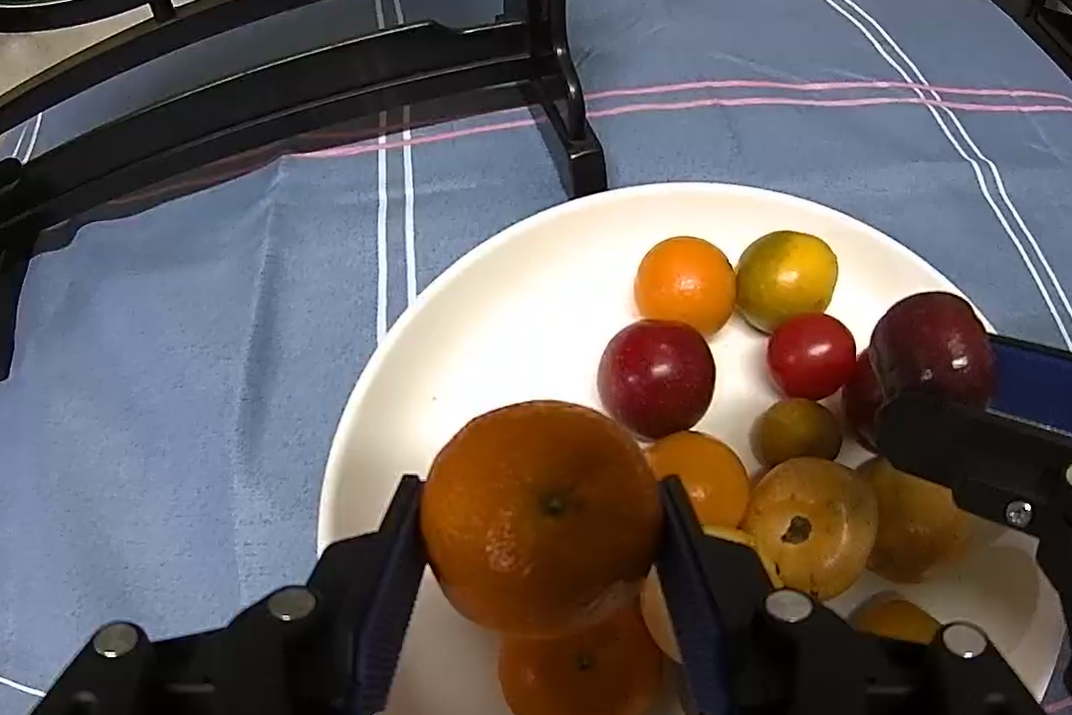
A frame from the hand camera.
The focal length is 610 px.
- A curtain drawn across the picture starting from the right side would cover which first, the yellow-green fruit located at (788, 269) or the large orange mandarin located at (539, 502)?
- the yellow-green fruit
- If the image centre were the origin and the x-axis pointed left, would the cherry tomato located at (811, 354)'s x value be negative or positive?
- negative
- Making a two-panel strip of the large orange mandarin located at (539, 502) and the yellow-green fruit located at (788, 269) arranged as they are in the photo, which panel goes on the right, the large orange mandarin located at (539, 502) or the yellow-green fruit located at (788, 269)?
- the yellow-green fruit
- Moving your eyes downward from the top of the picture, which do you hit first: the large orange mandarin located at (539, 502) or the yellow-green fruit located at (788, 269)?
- the yellow-green fruit
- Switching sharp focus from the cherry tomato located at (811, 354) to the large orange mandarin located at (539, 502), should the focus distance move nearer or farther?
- nearer
